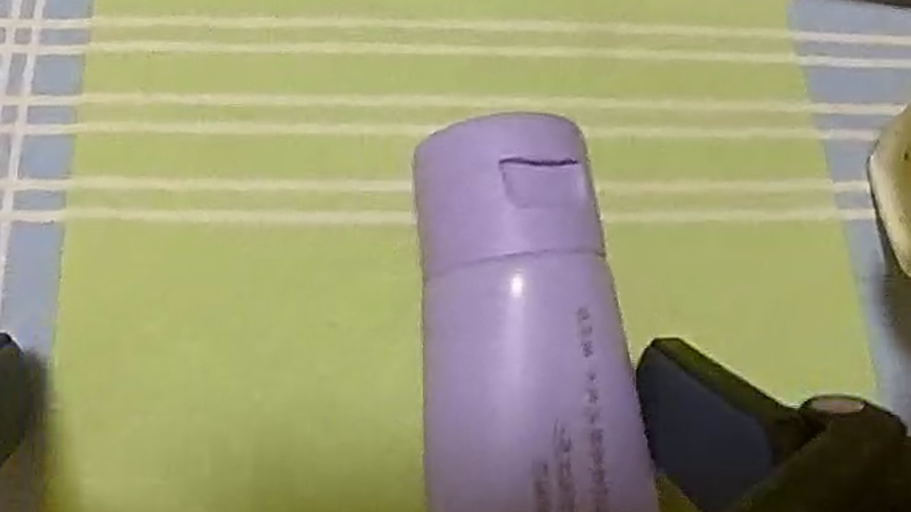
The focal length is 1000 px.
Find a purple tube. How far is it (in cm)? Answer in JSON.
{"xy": [540, 484], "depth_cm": 12.3}
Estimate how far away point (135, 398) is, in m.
0.156
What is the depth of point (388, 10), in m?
0.194
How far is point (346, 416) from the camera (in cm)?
15.6
